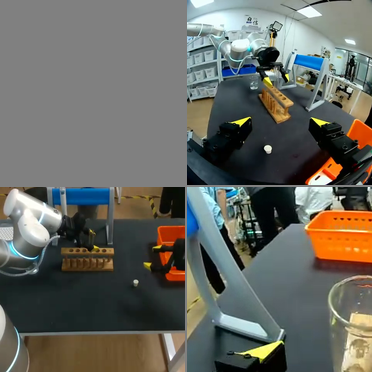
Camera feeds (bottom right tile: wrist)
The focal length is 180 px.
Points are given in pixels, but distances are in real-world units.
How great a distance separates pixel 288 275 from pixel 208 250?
0.252 meters

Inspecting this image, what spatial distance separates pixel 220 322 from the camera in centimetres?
34.3

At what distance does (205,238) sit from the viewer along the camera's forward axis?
19.7cm

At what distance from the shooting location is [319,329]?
0.283 metres

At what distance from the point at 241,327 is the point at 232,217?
474.1cm

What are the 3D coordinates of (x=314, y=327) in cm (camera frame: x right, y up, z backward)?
(5.6, -8.2, -28.8)

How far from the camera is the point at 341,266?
405 mm

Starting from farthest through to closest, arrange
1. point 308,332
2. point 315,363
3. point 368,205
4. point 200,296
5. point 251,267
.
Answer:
1. point 200,296
2. point 368,205
3. point 251,267
4. point 308,332
5. point 315,363

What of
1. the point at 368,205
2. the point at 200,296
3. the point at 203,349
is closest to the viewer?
the point at 203,349

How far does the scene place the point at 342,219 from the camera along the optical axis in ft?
1.595

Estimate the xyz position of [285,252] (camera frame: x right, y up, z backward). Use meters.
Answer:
(0.016, 0.078, -0.525)

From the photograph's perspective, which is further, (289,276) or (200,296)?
(200,296)

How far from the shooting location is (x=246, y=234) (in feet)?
7.681

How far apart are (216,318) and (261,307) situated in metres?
0.143

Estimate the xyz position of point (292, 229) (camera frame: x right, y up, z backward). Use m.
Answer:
(0.045, 0.193, -0.674)

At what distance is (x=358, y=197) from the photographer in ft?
3.990

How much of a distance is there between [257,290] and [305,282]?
0.372 feet

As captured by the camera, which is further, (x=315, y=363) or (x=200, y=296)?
(x=200, y=296)

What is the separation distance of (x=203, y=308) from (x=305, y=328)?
1.744 metres

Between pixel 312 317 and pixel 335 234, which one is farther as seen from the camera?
pixel 335 234

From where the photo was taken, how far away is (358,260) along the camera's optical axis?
0.396m

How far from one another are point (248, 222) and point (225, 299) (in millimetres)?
2272

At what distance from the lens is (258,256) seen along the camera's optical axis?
0.548m
